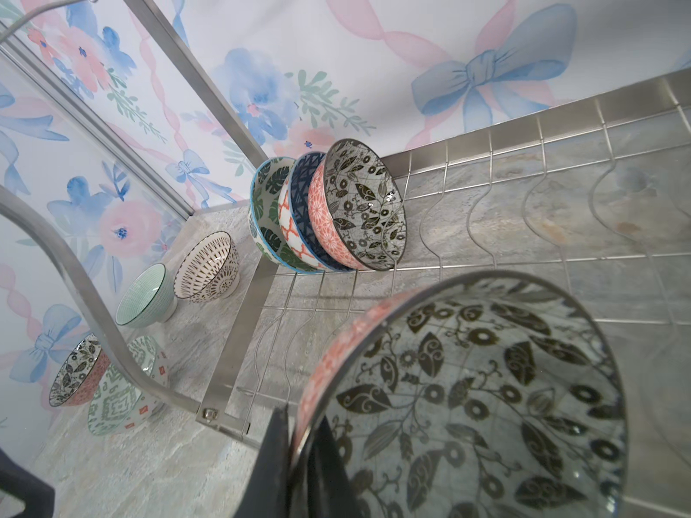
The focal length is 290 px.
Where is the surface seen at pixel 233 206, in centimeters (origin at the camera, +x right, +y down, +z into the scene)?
(-25.8, -11.1, 63.1)

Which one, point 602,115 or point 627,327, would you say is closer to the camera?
point 627,327

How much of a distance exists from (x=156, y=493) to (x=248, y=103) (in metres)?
0.49

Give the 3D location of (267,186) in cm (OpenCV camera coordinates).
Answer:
(-8.2, -6.9, 28.9)

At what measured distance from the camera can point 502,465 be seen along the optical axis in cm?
12.3

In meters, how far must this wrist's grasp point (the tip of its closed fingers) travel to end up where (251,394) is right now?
0.25

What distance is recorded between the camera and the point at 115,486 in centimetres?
31.5

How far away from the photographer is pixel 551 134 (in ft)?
0.91

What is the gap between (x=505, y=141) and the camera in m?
0.29

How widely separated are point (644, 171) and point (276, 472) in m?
0.35

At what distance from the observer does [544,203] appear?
0.30 metres

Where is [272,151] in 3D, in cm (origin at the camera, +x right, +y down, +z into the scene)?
(-13.2, -17.8, 49.6)

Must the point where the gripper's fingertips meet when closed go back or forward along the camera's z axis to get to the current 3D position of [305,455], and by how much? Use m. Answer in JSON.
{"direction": "back", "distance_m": 0.023}

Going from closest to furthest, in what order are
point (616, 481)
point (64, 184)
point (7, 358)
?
1. point (616, 481)
2. point (7, 358)
3. point (64, 184)

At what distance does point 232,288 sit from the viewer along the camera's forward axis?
1.387 feet

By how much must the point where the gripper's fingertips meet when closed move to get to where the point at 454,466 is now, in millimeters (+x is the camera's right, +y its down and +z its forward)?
(58, 25, 28)

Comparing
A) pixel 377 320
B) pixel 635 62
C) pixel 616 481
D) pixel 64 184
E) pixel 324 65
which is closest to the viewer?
pixel 377 320

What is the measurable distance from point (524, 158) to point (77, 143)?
2.589ft

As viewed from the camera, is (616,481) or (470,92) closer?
(616,481)

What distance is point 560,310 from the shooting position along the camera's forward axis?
105 millimetres

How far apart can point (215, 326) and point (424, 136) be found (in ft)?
1.26

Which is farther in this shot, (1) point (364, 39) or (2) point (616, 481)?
(1) point (364, 39)

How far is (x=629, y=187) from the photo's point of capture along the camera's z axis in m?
0.28

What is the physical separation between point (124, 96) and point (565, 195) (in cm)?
68.1

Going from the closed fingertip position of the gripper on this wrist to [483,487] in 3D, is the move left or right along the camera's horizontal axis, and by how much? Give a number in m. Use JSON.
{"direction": "right", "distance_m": 0.068}

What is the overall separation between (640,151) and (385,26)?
0.25 m

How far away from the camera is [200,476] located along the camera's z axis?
27.9 cm
